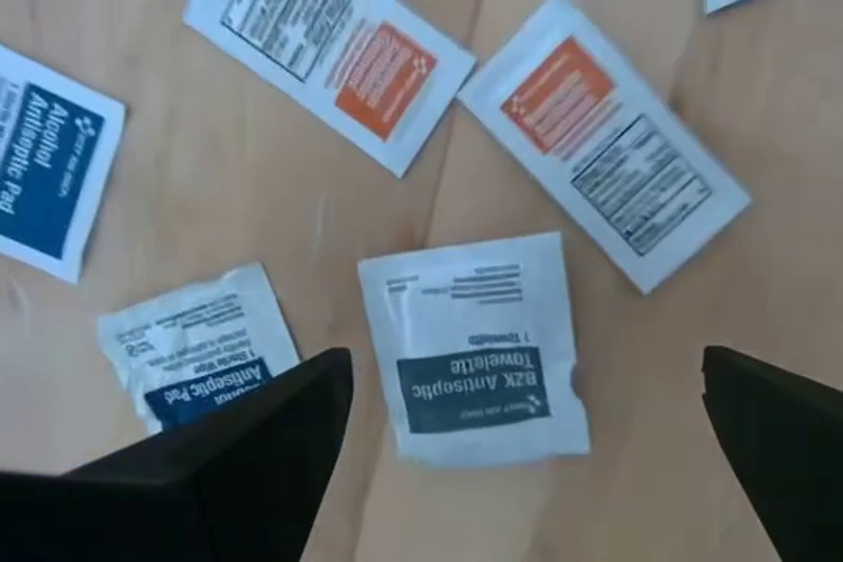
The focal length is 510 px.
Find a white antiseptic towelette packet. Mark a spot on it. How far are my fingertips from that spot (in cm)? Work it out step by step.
Where the fingertips would meet: at (533, 374), depth ≈ 11.0 cm
White antiseptic towelette packet: at (53, 124), depth ≈ 12.3 cm
Forward = object depth - fingertip depth = 12.3 - 11.0 = 1.3 cm
Right of the fingertips ≈ -11.7 cm
Down from the fingertips ≈ -5.9 cm
Straight-line distance = √(forward² + right² + down²) = √(1.3² + (-11.7)² + (-5.9)²) = 13.2 cm
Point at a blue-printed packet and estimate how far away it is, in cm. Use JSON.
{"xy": [195, 345], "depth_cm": 13.1}
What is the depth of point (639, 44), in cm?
10.9
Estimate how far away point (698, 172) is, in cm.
11.3
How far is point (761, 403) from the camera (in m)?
0.09
